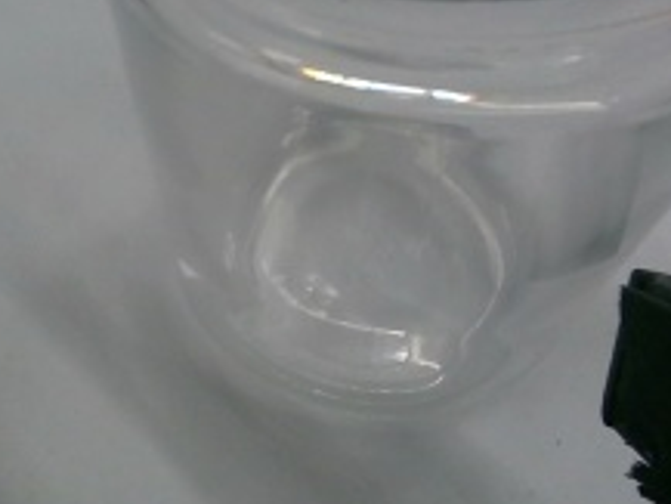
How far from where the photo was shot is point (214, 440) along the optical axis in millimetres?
132

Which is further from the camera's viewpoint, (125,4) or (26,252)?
(125,4)

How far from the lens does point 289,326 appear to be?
14.8 centimetres

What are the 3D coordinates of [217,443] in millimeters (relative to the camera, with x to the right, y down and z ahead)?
(-23, 38, 132)

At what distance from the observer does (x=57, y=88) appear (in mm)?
181

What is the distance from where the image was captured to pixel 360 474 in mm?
132

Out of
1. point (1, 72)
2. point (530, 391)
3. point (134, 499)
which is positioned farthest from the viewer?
point (1, 72)

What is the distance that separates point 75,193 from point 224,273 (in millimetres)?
45

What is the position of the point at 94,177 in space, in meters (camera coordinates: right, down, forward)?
(-0.062, -0.019, 0.165)

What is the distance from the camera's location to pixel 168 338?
0.469 feet

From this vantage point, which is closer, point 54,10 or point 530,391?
point 530,391

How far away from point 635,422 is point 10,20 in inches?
7.69

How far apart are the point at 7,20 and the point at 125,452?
0.471 feet

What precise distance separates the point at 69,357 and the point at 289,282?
0.051 meters

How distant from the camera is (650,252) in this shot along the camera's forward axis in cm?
16.2

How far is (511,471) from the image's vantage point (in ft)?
0.443

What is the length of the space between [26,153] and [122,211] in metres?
0.034

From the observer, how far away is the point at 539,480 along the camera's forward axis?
13.5 cm

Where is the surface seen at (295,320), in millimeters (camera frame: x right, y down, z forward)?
(-9, 15, 149)

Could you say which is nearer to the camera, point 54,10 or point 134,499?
point 134,499

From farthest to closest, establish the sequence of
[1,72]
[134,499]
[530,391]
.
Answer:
[1,72] → [530,391] → [134,499]

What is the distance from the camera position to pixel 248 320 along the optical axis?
5.81 inches

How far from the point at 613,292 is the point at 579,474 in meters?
0.039
